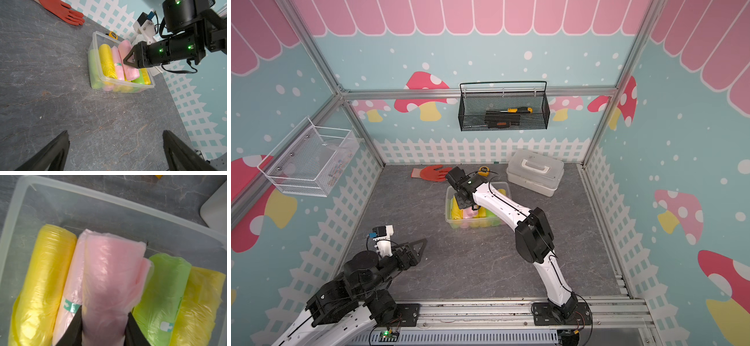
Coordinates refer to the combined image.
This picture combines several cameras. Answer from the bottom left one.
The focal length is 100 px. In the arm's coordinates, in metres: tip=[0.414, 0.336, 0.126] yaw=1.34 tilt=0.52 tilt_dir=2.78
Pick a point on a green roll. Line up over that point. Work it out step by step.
Green roll: at (163, 290)
Going straight down, the gripper lands at: (98, 285)
Error right in the image ≈ 0.074 m
Error up in the image ≈ 0.016 m (measured in the arm's xy plane; from this camera angle, the point appears below the landing spot)
Image right, in the arm's axes = (cos(yaw), sin(yaw)) = (cos(1.34), sin(1.34)) = (0.229, 0.973)
Image up, in the arm's axes = (-sin(yaw), cos(yaw)) = (-0.973, 0.229)
Move = error right × image right + error up × image up = 0.074 × (0.229, 0.973) + 0.016 × (-0.973, 0.229) = (0.001, 0.076) m
Goal = tip + move = (0.414, 0.336) + (0.001, 0.076) = (0.415, 0.412) m
Distance to move = √(0.001² + 0.076²) = 0.076 m
Already lined up (within 0.02 m)? 0.076 ≥ 0.02, so no
